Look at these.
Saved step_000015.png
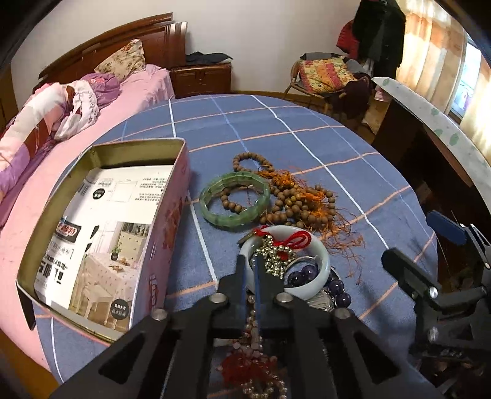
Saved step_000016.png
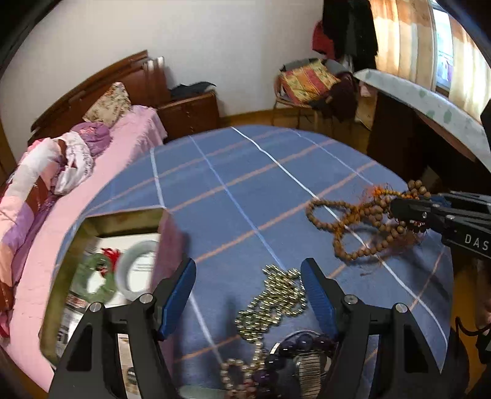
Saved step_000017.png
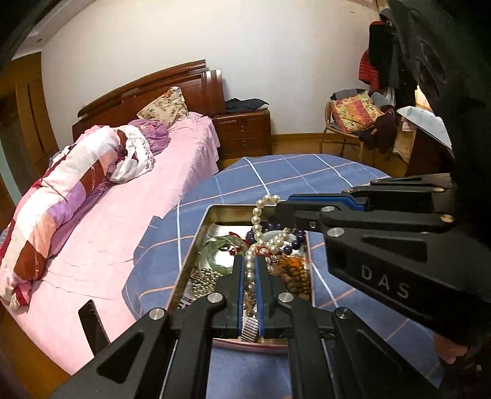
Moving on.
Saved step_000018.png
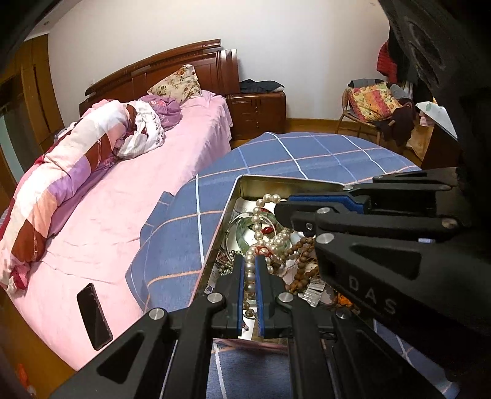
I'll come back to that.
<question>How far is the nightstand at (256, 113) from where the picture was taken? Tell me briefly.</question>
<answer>Depth: 1553 mm.</answer>
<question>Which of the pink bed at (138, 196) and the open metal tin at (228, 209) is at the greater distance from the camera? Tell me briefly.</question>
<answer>Probably the pink bed.</answer>
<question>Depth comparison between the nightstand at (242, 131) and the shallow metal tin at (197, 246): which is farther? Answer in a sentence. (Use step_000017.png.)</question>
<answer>It would be the nightstand.</answer>
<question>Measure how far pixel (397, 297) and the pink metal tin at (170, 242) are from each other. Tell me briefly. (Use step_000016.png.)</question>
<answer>~233 mm</answer>
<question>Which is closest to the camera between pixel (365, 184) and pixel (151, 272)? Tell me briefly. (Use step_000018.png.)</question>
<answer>Pixel (365, 184), by the look of it.</answer>
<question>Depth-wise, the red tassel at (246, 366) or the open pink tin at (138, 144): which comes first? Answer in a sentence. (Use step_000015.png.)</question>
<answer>That would be the red tassel.</answer>
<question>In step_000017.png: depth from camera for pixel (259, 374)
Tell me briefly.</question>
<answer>Depth: 140 mm.</answer>
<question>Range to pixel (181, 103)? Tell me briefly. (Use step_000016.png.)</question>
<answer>Approximately 1352 mm.</answer>
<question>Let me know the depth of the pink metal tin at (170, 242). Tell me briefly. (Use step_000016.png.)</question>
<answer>About 173 mm from the camera.</answer>
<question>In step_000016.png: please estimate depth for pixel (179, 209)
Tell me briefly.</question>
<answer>Roughly 240 mm from the viewpoint.</answer>
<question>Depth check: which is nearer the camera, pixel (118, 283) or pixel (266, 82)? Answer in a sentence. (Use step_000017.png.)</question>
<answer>It looks like pixel (118, 283) is nearer.</answer>
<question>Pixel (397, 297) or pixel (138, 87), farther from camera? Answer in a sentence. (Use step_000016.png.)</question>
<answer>Pixel (138, 87), it's more distant.</answer>
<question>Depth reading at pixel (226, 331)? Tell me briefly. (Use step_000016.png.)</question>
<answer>Around 137 mm.</answer>
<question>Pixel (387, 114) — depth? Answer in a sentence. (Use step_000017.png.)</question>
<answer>The depth is 979 mm.</answer>
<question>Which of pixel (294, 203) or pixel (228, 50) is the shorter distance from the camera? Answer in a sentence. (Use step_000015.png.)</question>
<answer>The nearer one is pixel (294, 203).</answer>
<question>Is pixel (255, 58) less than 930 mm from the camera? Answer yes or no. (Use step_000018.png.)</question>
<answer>no</answer>
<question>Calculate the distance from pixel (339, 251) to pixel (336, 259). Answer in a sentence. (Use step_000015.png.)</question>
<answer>The distance is about 10 mm.</answer>
